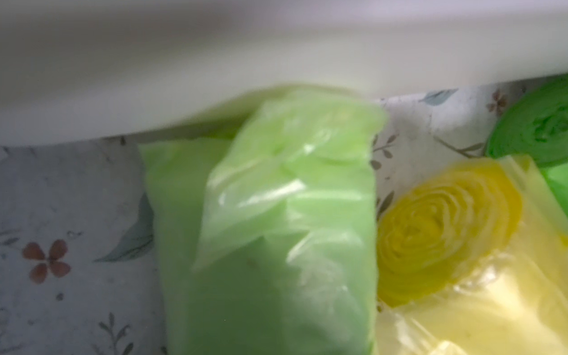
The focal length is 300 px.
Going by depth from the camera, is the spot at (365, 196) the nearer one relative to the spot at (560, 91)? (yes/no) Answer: Yes
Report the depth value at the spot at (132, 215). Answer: About 86 mm
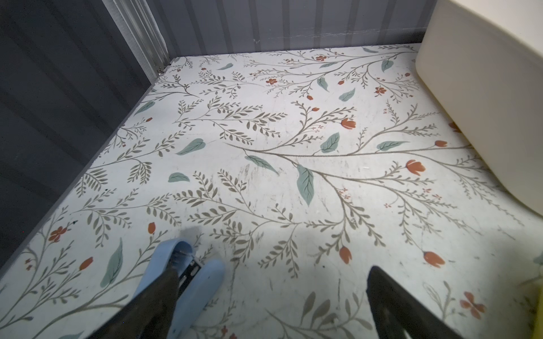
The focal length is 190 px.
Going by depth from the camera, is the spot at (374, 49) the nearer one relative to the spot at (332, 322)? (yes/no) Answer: No
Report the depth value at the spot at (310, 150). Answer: About 193 mm
